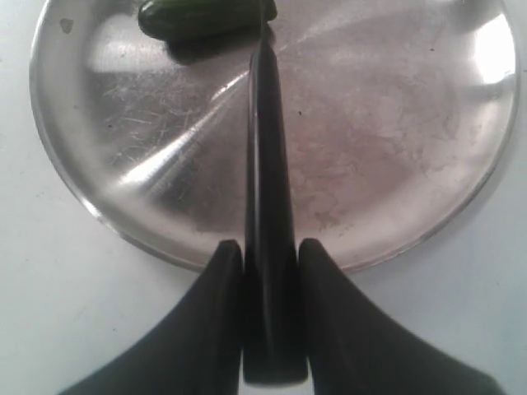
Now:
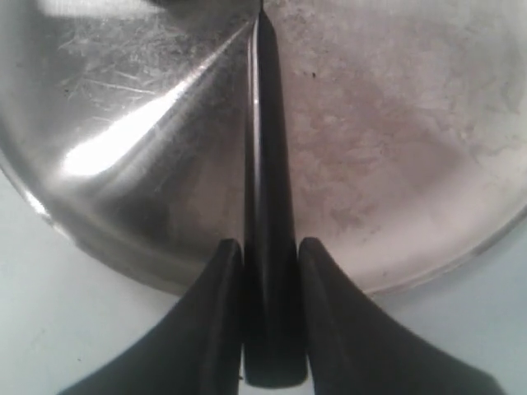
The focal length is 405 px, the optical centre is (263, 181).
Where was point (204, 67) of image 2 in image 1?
[216, 107]
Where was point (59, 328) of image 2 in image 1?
[101, 306]
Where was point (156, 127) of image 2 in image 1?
[179, 152]
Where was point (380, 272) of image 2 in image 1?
[352, 257]
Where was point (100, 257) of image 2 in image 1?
[137, 247]
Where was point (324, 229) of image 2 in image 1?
[310, 226]
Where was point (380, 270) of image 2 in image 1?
[352, 255]
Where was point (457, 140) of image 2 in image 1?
[409, 160]
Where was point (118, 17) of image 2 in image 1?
[150, 71]
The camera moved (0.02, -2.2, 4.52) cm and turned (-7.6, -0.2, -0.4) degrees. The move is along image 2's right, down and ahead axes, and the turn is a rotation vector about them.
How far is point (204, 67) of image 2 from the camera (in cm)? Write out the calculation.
Match in image 1: (216, 107)
Lens distortion: small
With the camera's turn undone = (216, 107) rotated by (7.6, 0.2, 0.4) degrees = (217, 49)
Shift in y = 49 − 67 = -18 px
Pixels from centre = 49 − 181 = -132 px
Depth = (focal length × move down − pixels from centre × move ahead) ÷ shift = (405 × (-2.2) − (-132) × 4.52) ÷ (-18) = (-891 − (-596.64)) ÷ (-18) = -294.36 ÷ (-18) = 16.4 cm
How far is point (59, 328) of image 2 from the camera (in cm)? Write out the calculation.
Match in image 1: (101, 306)
Lens distortion: small
With the camera's turn undone = (101, 306) rotated by (7.6, 0.2, 0.4) degrees = (107, 248)
Shift in y = 248 − 328 = -80 px
Pixels from centre = 248 − 181 = 67 px
Depth = (focal length × move down − pixels from centre × move ahead) ÷ shift = (405 × (-2.2) − 67 × 4.52) ÷ (-80) = (-891 − 302.84) ÷ (-80) = -1193.84 ÷ (-80) = 14.9 cm
